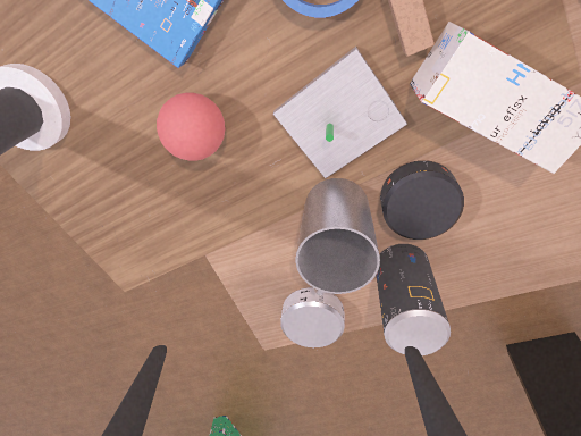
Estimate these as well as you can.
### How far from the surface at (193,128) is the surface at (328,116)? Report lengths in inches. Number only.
5.3

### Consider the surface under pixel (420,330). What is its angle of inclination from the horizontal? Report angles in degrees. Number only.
0

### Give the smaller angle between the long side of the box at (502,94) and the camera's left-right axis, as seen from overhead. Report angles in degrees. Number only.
26

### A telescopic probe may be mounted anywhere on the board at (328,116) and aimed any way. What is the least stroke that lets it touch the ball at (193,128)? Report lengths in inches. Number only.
2.0

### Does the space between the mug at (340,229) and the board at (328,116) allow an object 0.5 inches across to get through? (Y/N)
N

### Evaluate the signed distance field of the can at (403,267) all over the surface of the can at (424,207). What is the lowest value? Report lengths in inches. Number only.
0.9

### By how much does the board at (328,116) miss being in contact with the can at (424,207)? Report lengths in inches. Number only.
1.6

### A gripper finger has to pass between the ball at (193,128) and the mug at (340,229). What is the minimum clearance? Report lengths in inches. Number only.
4.4

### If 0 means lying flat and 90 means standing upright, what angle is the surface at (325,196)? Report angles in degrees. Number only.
88

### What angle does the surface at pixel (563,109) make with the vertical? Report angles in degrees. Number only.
90

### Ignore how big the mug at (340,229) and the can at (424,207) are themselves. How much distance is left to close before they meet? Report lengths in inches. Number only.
0.5

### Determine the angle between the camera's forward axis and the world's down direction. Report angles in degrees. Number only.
32

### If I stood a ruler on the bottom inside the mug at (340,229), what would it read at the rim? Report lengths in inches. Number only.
4.1

